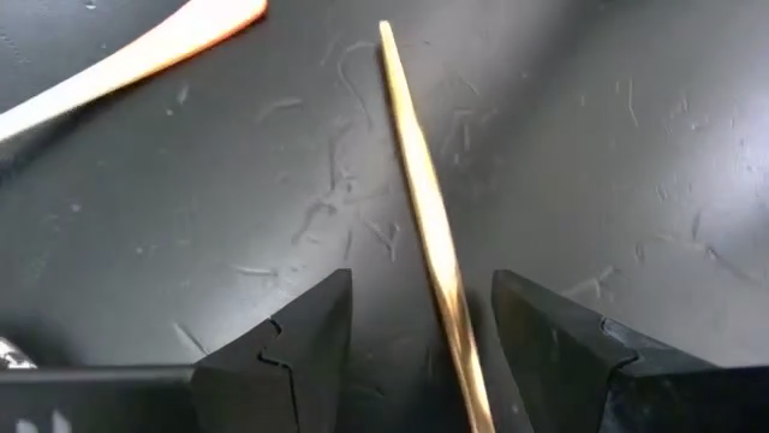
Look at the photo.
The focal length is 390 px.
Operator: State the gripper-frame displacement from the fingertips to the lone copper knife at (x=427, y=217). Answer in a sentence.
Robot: The move is 2 millimetres right, 15 millimetres up and 18 millimetres forward.
